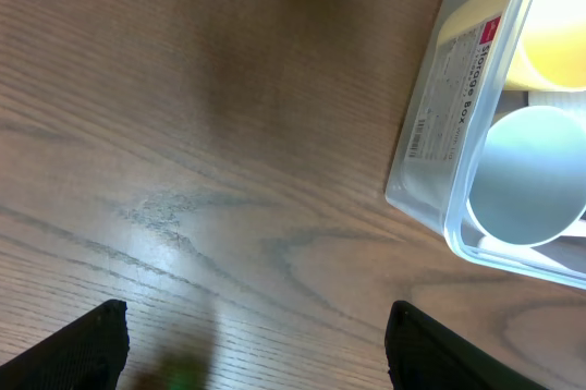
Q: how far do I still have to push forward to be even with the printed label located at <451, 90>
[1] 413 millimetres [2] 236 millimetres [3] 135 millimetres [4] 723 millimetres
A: 3
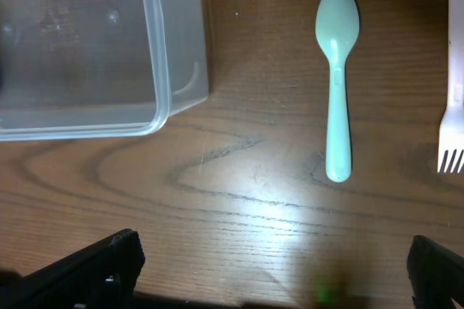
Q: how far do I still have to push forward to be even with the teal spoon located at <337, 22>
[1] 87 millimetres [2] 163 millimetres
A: 2
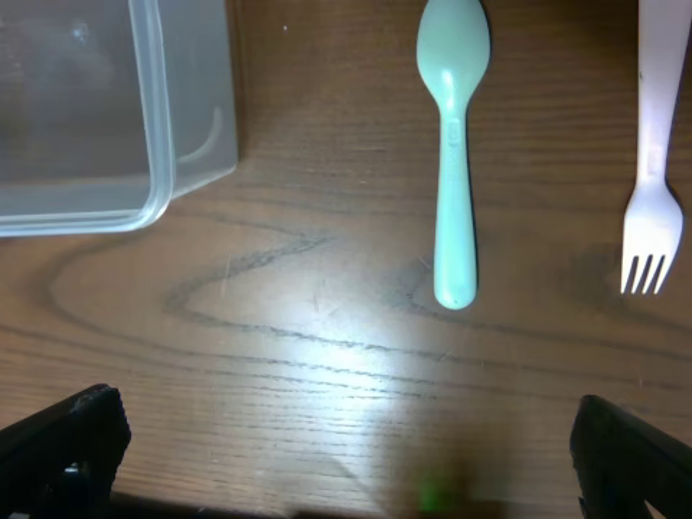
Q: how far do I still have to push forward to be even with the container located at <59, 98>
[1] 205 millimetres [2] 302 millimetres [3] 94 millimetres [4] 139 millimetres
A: 1
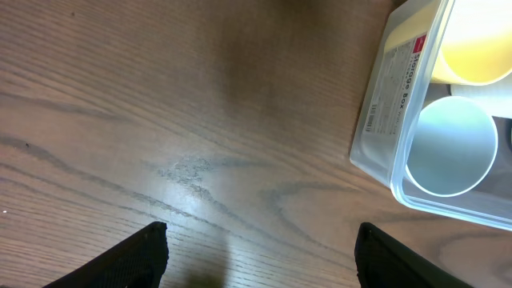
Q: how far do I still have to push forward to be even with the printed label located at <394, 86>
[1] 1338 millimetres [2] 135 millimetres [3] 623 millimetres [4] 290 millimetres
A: 2
